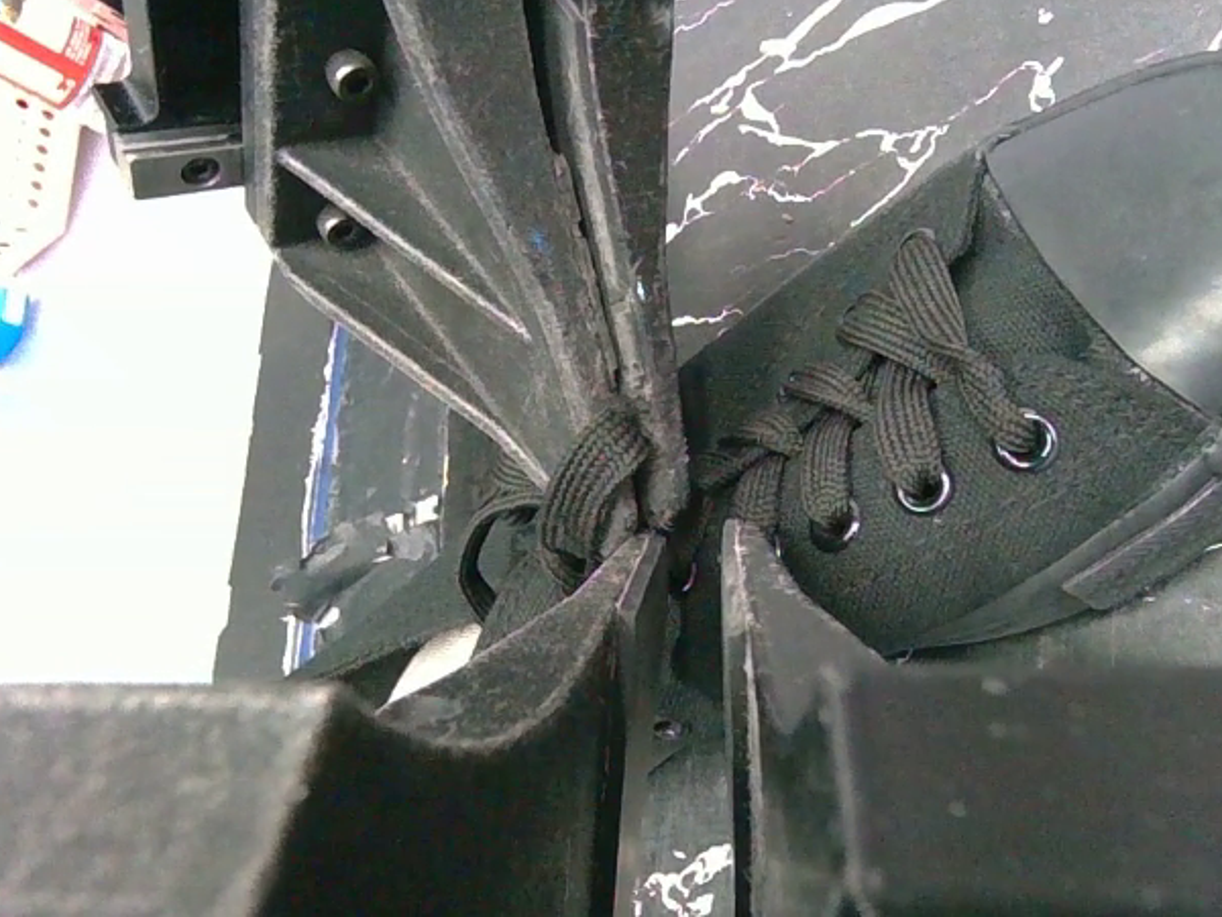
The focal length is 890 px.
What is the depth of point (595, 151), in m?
0.123
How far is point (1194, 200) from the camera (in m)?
0.131
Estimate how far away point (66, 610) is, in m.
0.430
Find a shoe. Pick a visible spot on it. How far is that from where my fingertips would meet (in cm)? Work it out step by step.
Where the fingertips would meet: at (685, 542), depth: about 14.9 cm
Shoe: at (1029, 378), depth: about 13.3 cm
Ahead = object depth - fingertip depth = 13.3 - 14.9 = -1.6 cm
Right of the fingertips: about 5.3 cm
Down from the fingertips: about -2.7 cm
Straight-line distance = sqrt(ahead^2 + right^2 + down^2) = sqrt((-1.6)^2 + 5.3^2 + (-2.7)^2) = 6.2 cm
